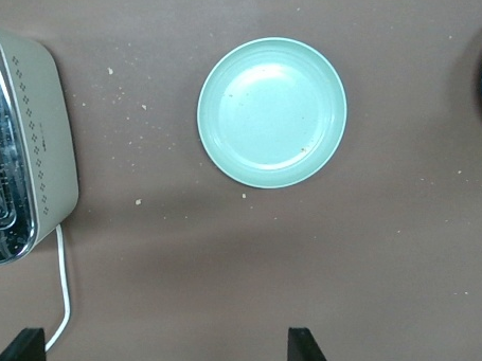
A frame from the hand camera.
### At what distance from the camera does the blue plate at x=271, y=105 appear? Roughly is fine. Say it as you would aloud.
Five hundred fifty-nine millimetres.

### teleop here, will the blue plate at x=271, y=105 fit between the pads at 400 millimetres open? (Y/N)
Y.

